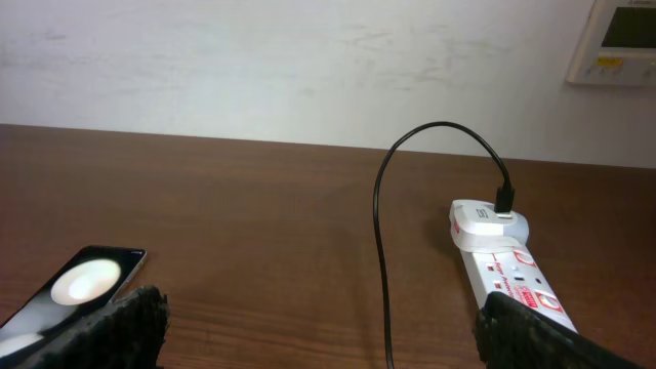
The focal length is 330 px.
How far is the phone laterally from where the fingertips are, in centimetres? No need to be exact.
left 22 centimeters
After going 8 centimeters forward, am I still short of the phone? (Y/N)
Y
